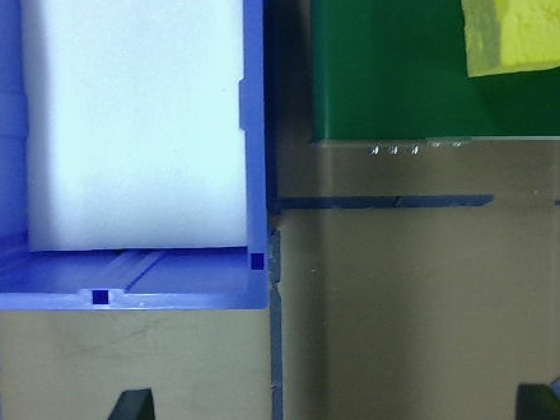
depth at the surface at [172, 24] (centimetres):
42.6
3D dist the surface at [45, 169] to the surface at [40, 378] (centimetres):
18.5
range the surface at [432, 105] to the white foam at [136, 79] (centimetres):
21.2
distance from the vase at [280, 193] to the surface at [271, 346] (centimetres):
no vase visible
